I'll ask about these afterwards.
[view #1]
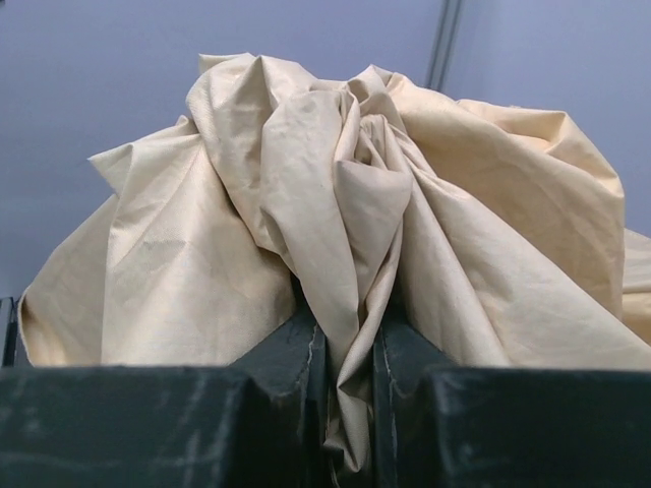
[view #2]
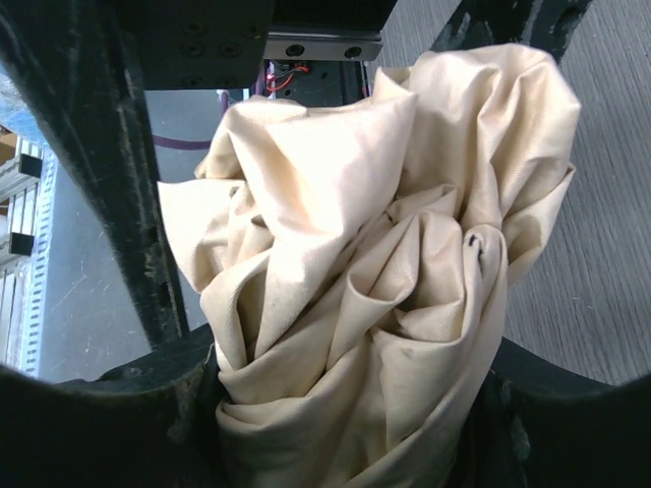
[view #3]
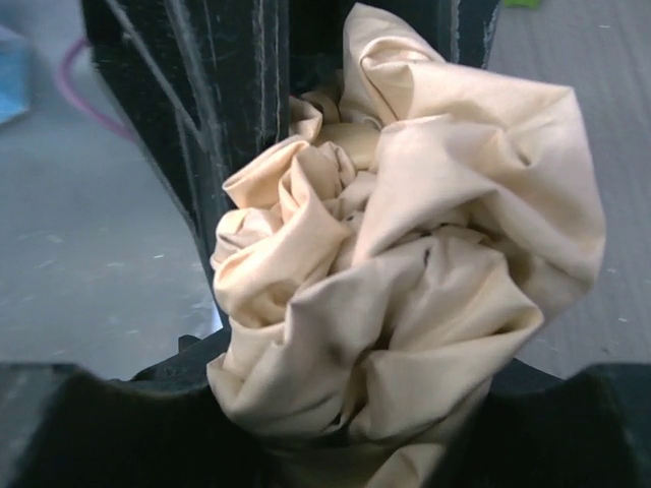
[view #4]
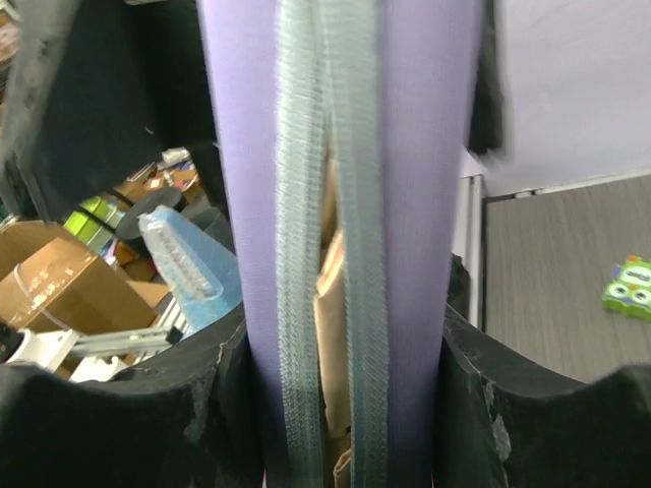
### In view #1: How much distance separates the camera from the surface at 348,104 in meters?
0.108 meters

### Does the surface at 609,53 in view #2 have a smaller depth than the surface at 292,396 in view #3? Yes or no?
no

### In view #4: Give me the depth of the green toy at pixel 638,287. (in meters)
0.437 meters

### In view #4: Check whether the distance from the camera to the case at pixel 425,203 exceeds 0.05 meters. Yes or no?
yes

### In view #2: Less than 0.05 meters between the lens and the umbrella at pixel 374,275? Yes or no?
no

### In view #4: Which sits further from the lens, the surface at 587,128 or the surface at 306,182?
the surface at 587,128

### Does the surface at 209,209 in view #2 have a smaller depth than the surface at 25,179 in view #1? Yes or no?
yes

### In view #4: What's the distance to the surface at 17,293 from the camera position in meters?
1.003 meters

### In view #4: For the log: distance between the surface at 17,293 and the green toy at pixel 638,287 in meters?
1.148 meters

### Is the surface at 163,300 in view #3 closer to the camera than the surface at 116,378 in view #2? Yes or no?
no

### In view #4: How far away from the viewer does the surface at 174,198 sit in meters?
1.895 meters

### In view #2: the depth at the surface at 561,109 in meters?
0.061 meters

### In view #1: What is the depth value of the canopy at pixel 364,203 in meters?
0.094 meters

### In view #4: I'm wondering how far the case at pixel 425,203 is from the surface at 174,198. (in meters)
1.945 meters

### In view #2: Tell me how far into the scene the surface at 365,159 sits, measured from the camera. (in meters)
0.058 meters

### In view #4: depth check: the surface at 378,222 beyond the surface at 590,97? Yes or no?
no

